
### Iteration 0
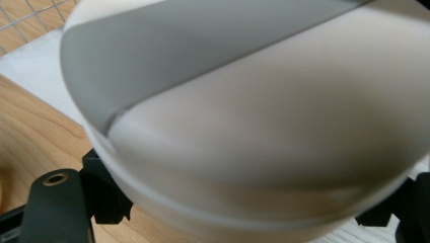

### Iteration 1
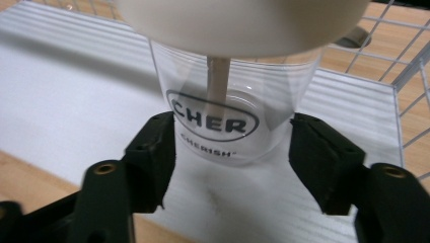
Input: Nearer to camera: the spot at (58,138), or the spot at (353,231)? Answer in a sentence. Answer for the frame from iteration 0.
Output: I'd say the spot at (353,231).

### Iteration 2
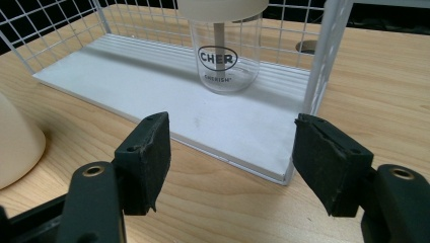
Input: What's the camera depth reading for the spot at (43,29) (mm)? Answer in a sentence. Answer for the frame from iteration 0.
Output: The spot at (43,29) sits about 296 mm away.
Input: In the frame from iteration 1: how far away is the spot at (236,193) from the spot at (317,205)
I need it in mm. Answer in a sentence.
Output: The distance is about 43 mm.
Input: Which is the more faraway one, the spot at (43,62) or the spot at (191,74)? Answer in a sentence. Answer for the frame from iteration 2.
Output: The spot at (43,62), it's more distant.
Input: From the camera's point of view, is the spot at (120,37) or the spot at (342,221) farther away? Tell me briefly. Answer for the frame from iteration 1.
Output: Looks like the spot at (120,37).
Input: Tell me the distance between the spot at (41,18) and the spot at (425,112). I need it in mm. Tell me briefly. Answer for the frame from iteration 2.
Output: Close to 982 mm.
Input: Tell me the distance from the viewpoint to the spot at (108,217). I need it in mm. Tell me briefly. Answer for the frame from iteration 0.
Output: Approximately 76 mm.
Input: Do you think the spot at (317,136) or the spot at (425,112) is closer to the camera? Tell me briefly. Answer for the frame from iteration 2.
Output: The spot at (317,136).
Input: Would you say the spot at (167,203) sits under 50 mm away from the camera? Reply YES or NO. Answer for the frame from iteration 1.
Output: NO
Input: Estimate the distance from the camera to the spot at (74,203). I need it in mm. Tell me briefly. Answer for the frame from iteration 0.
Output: About 57 mm from the camera.
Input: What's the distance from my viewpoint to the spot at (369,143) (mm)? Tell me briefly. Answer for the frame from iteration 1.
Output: Roughly 139 mm from the viewpoint.
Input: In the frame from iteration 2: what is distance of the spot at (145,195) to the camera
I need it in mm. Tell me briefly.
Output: Looks like 73 mm.
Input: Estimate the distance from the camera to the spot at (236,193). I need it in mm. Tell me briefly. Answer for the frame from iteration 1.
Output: Depth: 121 mm.
